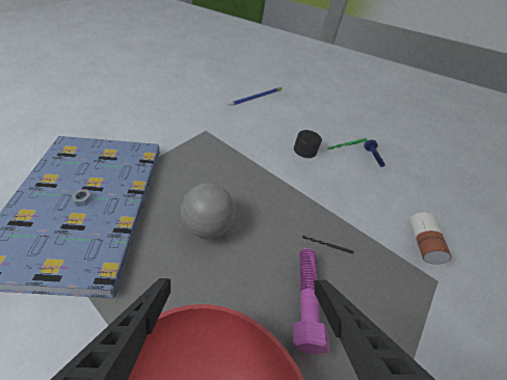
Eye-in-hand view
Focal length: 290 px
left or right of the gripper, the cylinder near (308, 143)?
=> right
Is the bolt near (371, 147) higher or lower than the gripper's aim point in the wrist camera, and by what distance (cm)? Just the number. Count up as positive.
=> +6.9
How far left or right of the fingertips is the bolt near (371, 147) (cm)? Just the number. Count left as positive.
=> -19.8
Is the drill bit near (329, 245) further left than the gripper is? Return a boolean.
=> false
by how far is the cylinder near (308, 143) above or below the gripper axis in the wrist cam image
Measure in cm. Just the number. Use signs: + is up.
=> +7.5
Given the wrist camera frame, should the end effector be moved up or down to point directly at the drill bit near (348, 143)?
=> up
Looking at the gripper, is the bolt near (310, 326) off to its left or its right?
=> right
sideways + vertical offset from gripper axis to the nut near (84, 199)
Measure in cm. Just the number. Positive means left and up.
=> (+16.3, +1.7)
